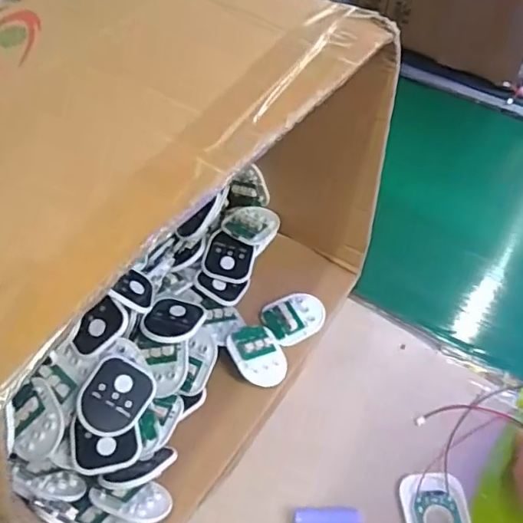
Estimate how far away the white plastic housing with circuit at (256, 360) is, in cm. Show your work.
Endpoints: (241, 326), (274, 386)
Real span ≈ 6.0 cm
Apparent span = √((274 − 241)² + (386 − 326)²) = 68 px
Focal length ≈ 540 px
Distance = focal length × real span / apparent span = 540 × 6.0 / 68 = 47.6 cm
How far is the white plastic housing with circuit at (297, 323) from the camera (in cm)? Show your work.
Endpoints: (268, 329), (323, 304)
Real span ≈ 5.7 cm
Apparent span = √((323 − 268)² + (329 − 304)²) = 60 px
Distance = focal length × real span / apparent span = 540 × 5.7 / 60 = 51.3 cm
